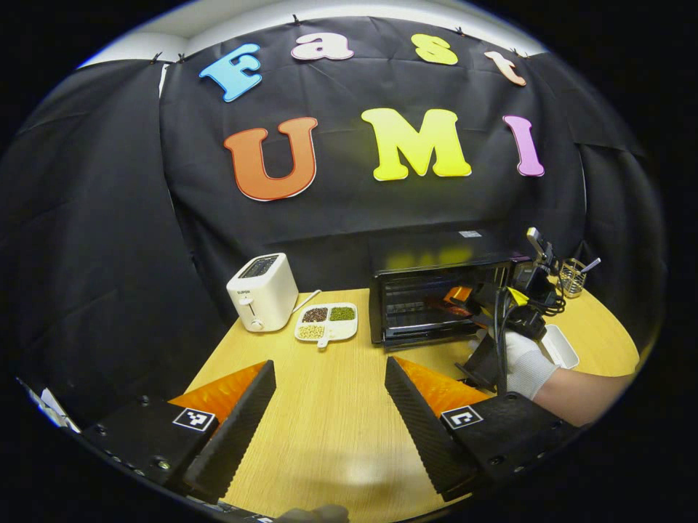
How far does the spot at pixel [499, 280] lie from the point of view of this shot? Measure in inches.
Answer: In camera coordinates, the spot at pixel [499, 280] has a depth of 16 in.
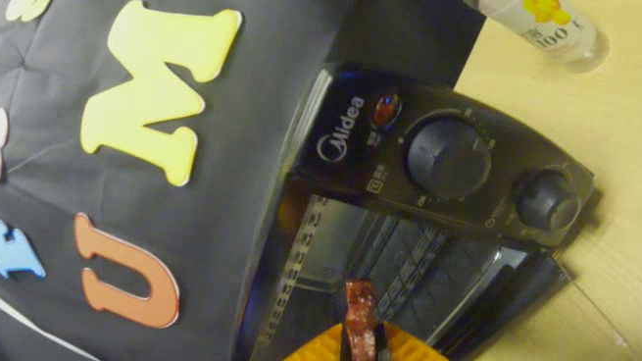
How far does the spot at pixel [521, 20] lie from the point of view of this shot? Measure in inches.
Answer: In camera coordinates, the spot at pixel [521, 20] has a depth of 7 in.
